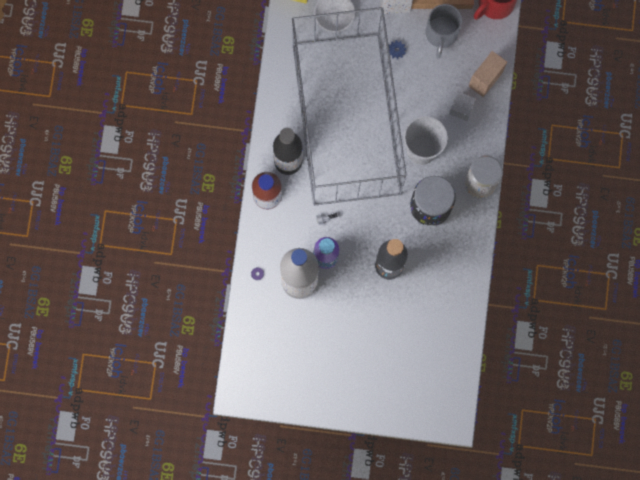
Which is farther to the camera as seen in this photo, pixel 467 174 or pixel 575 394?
pixel 575 394

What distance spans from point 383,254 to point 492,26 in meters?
0.60

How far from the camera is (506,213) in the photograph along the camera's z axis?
14.079ft

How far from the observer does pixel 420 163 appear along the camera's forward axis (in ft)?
11.15

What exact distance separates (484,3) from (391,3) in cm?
19.4

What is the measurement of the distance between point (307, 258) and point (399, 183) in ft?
1.17

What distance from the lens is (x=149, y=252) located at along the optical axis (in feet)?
13.99

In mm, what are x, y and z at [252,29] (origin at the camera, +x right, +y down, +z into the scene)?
(-182, -566, 4375)

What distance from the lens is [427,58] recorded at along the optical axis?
11.366 ft

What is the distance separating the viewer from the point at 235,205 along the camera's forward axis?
4.29 metres

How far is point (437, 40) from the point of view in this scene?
11.237 ft

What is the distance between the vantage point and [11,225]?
14.022 feet

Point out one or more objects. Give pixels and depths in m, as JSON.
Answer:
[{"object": "cup", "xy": [424, 139], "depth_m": 3.429}, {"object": "bottle", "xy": [326, 252], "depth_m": 3.259}]

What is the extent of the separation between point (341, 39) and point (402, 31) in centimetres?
13.2

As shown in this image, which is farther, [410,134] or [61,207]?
[61,207]

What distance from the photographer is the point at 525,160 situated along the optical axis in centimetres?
431.7

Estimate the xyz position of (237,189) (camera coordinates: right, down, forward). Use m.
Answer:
(-0.218, -0.133, 4.296)

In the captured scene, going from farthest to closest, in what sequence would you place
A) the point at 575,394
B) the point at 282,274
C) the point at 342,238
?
the point at 575,394 → the point at 342,238 → the point at 282,274
